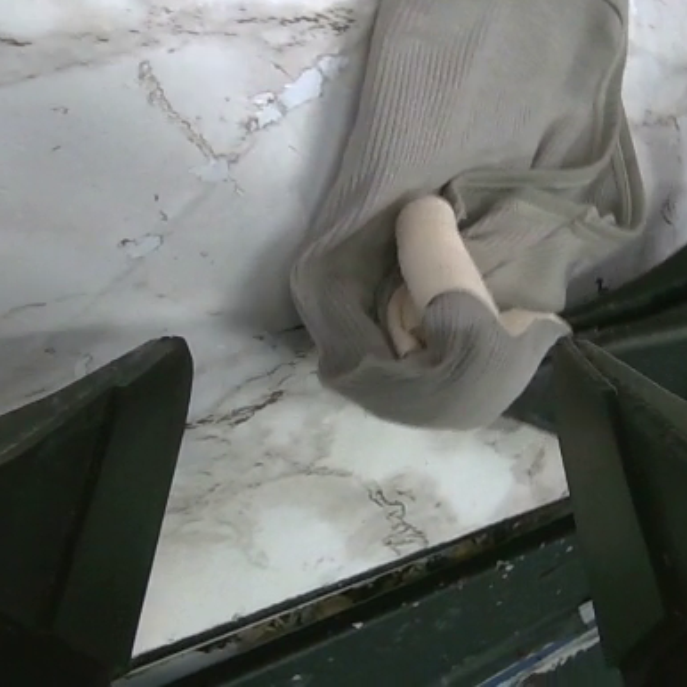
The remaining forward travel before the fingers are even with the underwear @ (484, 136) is 0.07 m.
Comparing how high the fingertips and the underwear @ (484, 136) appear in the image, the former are lower.
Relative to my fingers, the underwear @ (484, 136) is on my right.
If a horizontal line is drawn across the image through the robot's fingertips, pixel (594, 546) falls below it.
